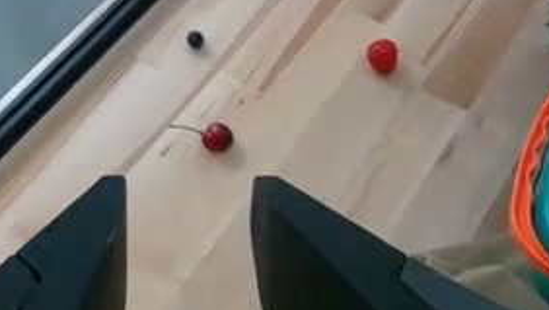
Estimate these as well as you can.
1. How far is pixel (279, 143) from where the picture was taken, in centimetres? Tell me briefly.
The range from the camera to pixel (279, 143) is 48.9 cm.
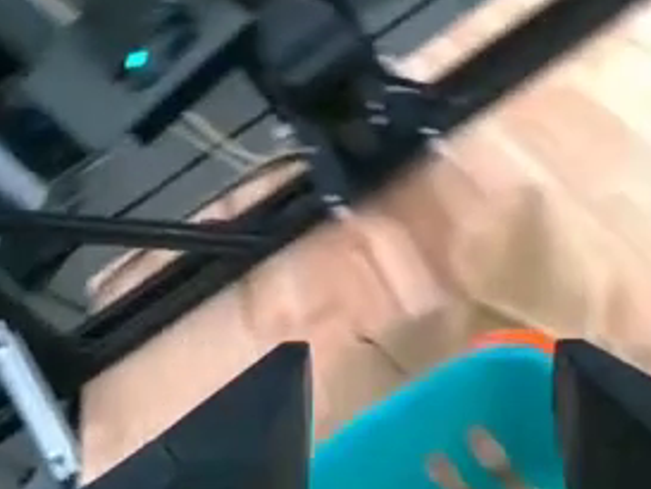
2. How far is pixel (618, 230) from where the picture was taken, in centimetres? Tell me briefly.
The range from the camera to pixel (618, 230) is 51.3 cm.
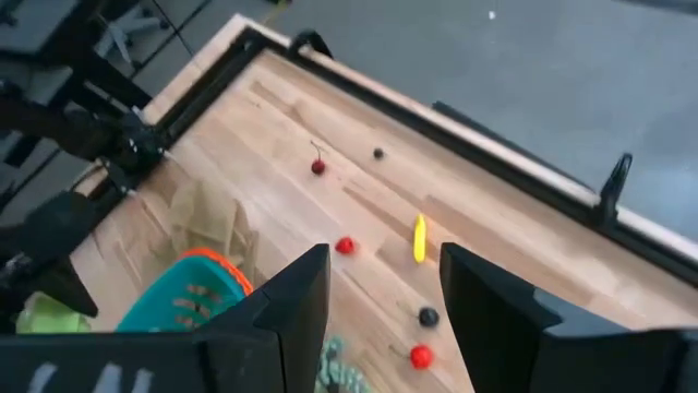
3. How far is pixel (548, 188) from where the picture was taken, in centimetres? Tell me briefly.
The range from the camera to pixel (548, 188) is 43.8 cm.
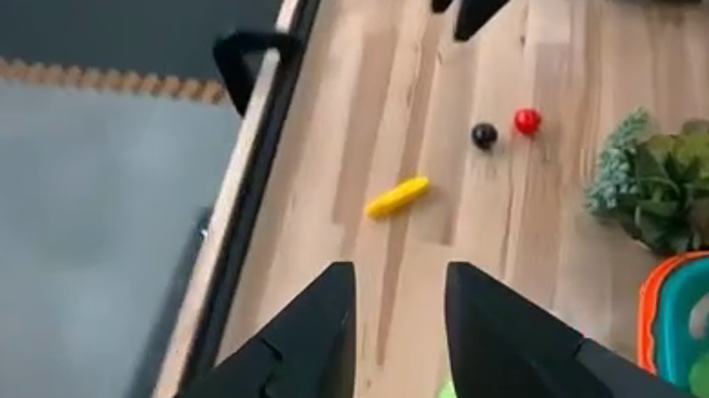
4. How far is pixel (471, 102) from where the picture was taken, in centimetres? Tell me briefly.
The range from the camera to pixel (471, 102) is 59.2 cm.
